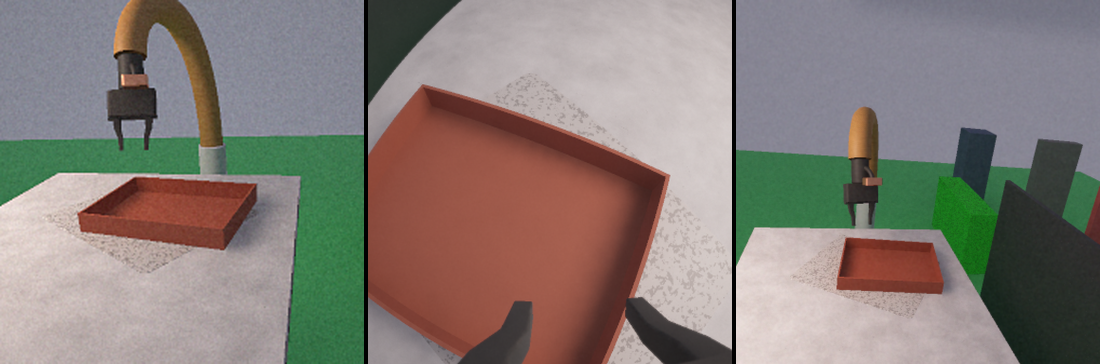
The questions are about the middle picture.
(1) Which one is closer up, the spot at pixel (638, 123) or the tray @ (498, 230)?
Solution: tray @ (498, 230)
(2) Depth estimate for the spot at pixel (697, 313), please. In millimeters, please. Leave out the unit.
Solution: 234
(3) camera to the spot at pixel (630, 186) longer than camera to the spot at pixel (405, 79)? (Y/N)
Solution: N
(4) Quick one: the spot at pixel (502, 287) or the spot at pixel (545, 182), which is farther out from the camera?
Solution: spot at pixel (545, 182)
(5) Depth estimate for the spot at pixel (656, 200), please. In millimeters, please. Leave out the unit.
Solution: 254
